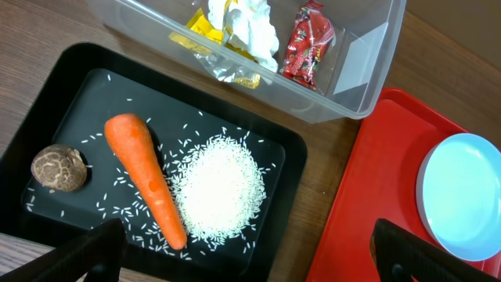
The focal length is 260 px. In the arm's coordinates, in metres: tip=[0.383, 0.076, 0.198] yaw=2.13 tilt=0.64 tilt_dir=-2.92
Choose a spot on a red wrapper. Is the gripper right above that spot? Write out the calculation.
Red wrapper: pixel (311, 36)
Spot straight below the gripper: (205, 195)
Gap right in the picture ≈ 0.122 m
Gap up in the picture ≈ 0.197 m
Picture right, in the arm's axes = (cos(yaw), sin(yaw)) = (cos(2.13), sin(2.13)) = (-0.531, 0.848)
Picture up, in the arm's axes = (-sin(yaw), cos(yaw)) = (-0.848, -0.531)
Move = gap right × picture right + gap up × picture up = 0.122 × (-0.531, 0.848) + 0.197 × (-0.848, -0.531) = (-0.232, -0.001) m
New position = tip + move = (0.383, 0.076) + (-0.232, -0.001) = (0.151, 0.075) m
Length of the move = √((-0.232)² + (-0.001)²) = 0.232 m
Lined up (within 0.02 m)? 0.232 ≥ 0.02, so no
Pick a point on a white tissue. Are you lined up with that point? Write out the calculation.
White tissue: pixel (254, 38)
Spot straight below the gripper: (205, 195)
Gap right in the picture ≈ 0.045 m
Gap up in the picture ≈ 0.177 m
Picture right, in the arm's axes = (cos(yaw), sin(yaw)) = (cos(2.13), sin(2.13)) = (-0.531, 0.848)
Picture up, in the arm's axes = (-sin(yaw), cos(yaw)) = (-0.848, -0.531)
Move = gap right × picture right + gap up × picture up = 0.045 × (-0.531, 0.848) + 0.177 × (-0.848, -0.531) = (-0.174, -0.056) m
New position = tip + move = (0.383, 0.076) + (-0.174, -0.056) = (0.209, 0.020) m
Length of the move = √((-0.174)² + (-0.056)²) = 0.183 m
Lined up (within 0.02 m)? 0.183 ≥ 0.02, so no
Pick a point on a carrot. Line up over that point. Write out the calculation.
Carrot: pixel (126, 129)
Spot straight below the gripper: (205, 195)
Gap right in the picture ≈ -0.081 m
Gap up in the picture ≈ 0.065 m
Picture right, in the arm's axes = (cos(yaw), sin(yaw)) = (cos(2.13), sin(2.13)) = (-0.531, 0.848)
Picture up, in the arm's axes = (-sin(yaw), cos(yaw)) = (-0.848, -0.531)
Move = gap right × picture right + gap up × picture up = -0.081 × (-0.531, 0.848) + 0.065 × (-0.848, -0.531) = (-0.012, -0.103) m
New position = tip + move = (0.383, 0.076) + (-0.012, -0.103) = (0.371, -0.027) m
Length of the move = √((-0.012)² + (-0.103)²) = 0.104 m
Lined up to begin with (within 0.02 m)? 0.104 ≥ 0.02, so no
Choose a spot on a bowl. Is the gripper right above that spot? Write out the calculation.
Bowl: pixel (458, 188)
Spot straight below the gripper: (205, 195)
Gap right in the picture ≈ 0.383 m
Gap up in the picture ≈ 0.009 m
Picture right, in the arm's axes = (cos(yaw), sin(yaw)) = (cos(2.13), sin(2.13)) = (-0.531, 0.848)
Picture up, in the arm's axes = (-sin(yaw), cos(yaw)) = (-0.848, -0.531)
Move = gap right × picture right + gap up × picture up = 0.383 × (-0.531, 0.848) + 0.009 × (-0.848, -0.531) = (-0.211, 0.320) m
New position = tip + move = (0.383, 0.076) + (-0.211, 0.320) = (0.172, 0.396) m
Length of the move = √((-0.211)² + 0.320²) = 0.383 m
Lined up (within 0.02 m)? 0.383 ≥ 0.02, so no
